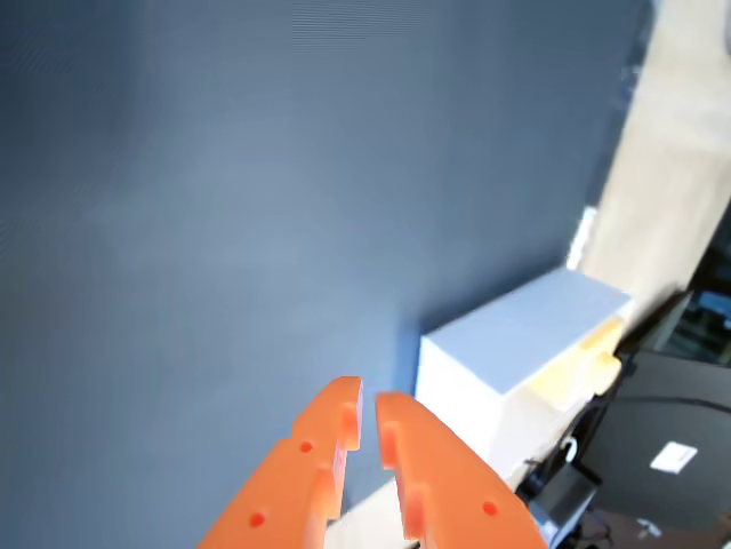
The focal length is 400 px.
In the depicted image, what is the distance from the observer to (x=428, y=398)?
0.301m

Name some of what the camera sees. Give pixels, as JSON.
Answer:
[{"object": "block", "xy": [576, 373]}, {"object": "box", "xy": [504, 366]}]
